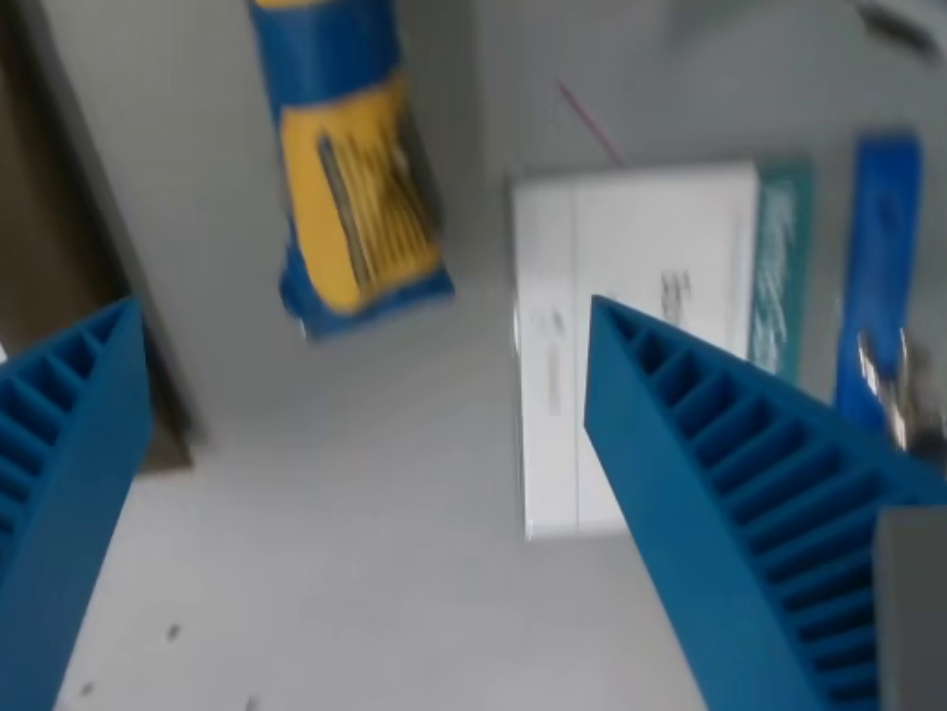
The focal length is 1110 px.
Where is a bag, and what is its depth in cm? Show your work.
Location: (339, 135)
Edge pixels: (268, 96), (400, 72)
Apparent span = sqrt((400 - 268)**2 + (96 - 72)**2) = 134 px
Physical span ~ 2.9 cm
Depth = focal length * physical span / apparent span = 1110 * 2.9 / 134 = 24.0 cm
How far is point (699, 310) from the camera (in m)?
0.290
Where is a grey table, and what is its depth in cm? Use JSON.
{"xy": [385, 594], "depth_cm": 33.0}
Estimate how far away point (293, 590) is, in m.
0.331
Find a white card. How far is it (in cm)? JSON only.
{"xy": [631, 240], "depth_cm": 28.2}
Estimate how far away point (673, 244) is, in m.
0.282
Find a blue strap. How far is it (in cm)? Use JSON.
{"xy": [877, 262], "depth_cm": 28.1}
